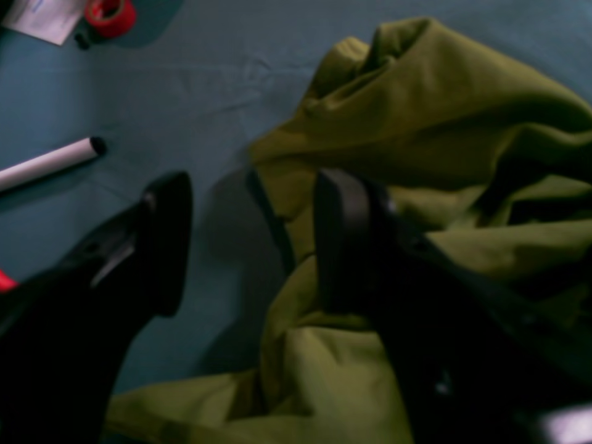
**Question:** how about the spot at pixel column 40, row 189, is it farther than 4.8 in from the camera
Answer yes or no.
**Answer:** yes

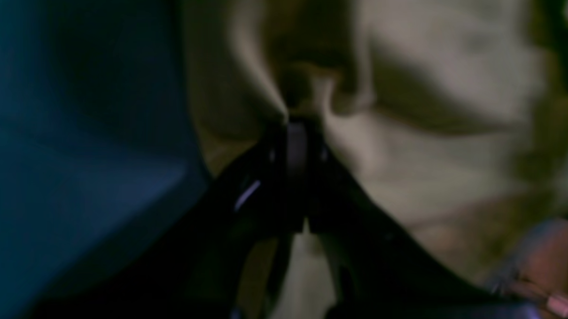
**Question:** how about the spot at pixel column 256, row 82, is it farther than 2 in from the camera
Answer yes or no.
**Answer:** yes

